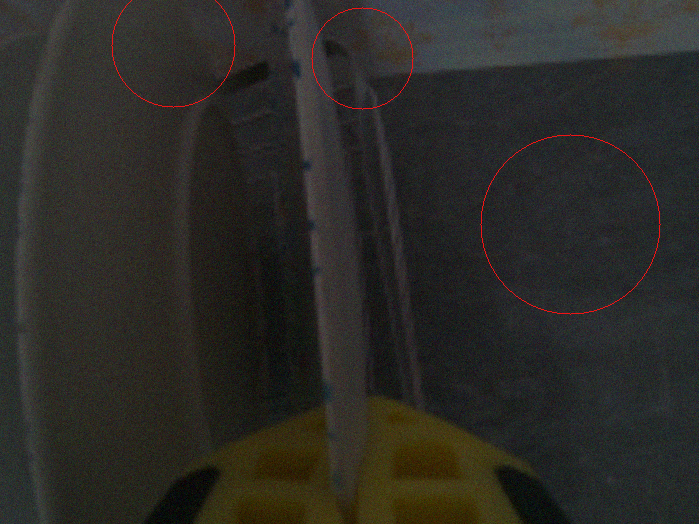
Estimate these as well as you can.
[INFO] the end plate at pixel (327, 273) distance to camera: 61 millimeters
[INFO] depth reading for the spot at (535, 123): 281 millimeters
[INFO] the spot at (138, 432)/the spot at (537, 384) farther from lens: the spot at (537, 384)
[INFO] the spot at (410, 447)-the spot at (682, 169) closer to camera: the spot at (410, 447)
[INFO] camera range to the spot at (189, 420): 105 millimeters
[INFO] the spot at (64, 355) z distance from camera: 70 millimeters
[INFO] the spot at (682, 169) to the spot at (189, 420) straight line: 285 millimeters
